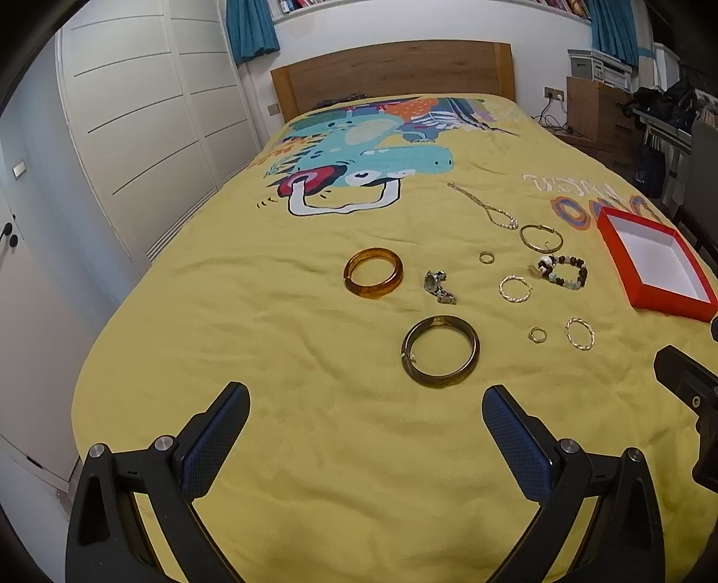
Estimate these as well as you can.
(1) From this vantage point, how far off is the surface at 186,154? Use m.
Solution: Roughly 0.996 m
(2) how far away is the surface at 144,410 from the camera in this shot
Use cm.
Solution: Roughly 26.8 cm
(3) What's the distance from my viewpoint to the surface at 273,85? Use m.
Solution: Roughly 1.343 m
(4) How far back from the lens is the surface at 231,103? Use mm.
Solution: Roughly 1285 mm
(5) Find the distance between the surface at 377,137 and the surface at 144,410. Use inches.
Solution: Roughly 40.8 in
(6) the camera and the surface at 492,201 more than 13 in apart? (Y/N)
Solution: Y
